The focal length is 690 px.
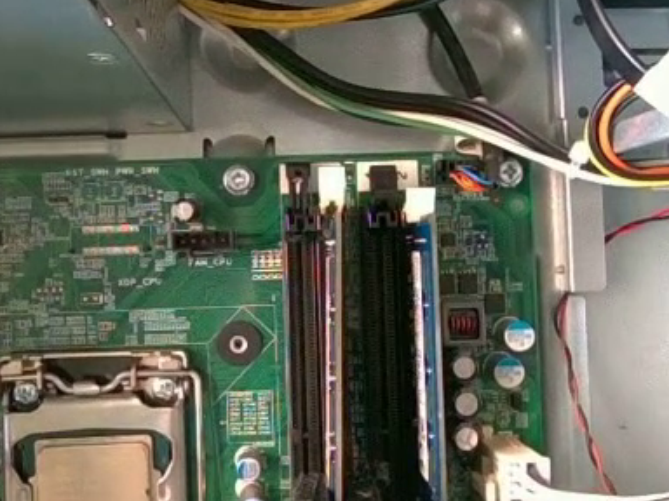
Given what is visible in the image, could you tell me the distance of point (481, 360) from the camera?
182 mm

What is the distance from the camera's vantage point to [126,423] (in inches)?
6.92

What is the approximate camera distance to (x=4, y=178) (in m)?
0.178

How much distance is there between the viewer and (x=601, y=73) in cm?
19.6

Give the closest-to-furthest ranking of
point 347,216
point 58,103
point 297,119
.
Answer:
point 58,103 → point 347,216 → point 297,119

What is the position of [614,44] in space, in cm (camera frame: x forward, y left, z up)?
(12.9, -5.2, 3.8)

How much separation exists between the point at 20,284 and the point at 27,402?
0.031 metres

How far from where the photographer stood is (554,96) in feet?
0.652

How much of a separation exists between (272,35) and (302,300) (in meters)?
0.072

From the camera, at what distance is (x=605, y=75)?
7.72 inches

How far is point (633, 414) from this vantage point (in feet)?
0.686

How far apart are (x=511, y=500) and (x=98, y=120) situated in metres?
0.136

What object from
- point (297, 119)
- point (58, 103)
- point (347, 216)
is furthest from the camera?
point (297, 119)

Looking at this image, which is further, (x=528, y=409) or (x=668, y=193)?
(x=668, y=193)

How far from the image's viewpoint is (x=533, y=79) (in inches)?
7.90

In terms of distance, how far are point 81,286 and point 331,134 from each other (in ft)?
0.262

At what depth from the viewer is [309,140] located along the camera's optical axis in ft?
0.636

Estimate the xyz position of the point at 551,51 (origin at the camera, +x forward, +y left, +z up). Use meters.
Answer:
(0.200, -0.062, 0.057)

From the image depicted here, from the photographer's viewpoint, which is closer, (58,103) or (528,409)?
(58,103)

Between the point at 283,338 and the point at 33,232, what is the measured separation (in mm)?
72

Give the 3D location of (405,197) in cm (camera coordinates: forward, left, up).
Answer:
(17.1, -1.7, 1.3)

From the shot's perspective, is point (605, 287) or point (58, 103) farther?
point (605, 287)

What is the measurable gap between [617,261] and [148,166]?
0.137 metres
